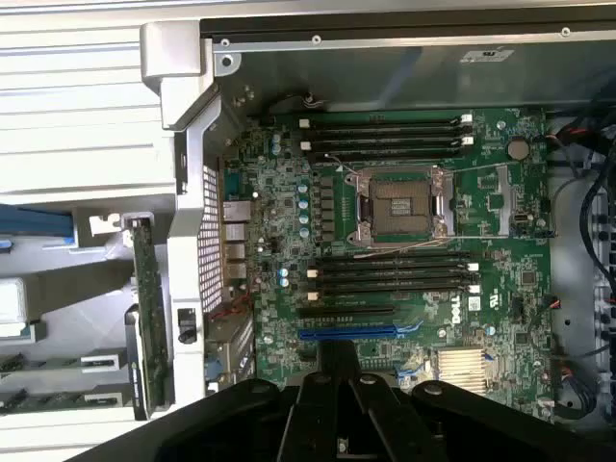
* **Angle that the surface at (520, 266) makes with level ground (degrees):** 3 degrees
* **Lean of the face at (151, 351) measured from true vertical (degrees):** 1 degree
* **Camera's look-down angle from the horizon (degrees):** 87 degrees
